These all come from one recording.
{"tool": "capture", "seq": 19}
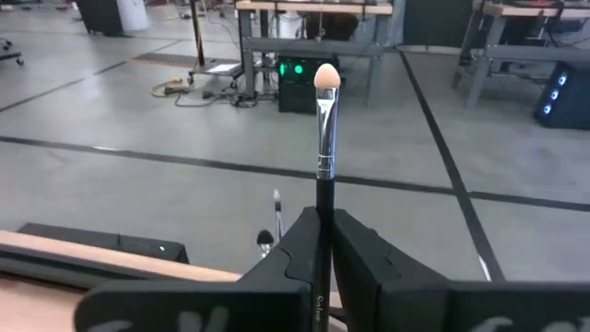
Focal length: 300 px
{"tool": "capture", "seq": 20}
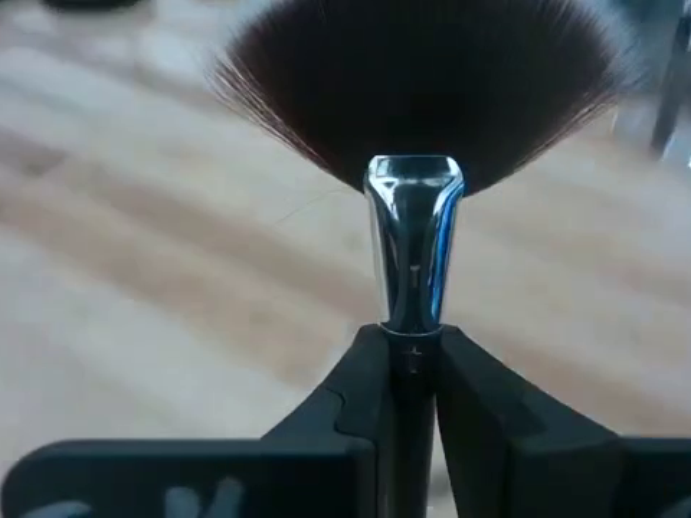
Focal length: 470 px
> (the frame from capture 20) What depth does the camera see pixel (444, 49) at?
0.3 feet.
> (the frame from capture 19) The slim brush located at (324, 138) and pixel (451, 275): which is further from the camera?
Pixel (451, 275).
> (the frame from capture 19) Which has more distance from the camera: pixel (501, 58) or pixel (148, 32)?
Pixel (148, 32).
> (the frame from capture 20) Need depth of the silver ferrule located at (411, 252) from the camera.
0.3 feet.
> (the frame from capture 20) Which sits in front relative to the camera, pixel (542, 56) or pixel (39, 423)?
Pixel (542, 56).
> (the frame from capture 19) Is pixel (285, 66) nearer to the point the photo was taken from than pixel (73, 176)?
No.
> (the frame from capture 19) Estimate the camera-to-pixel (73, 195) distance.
5.5 feet.
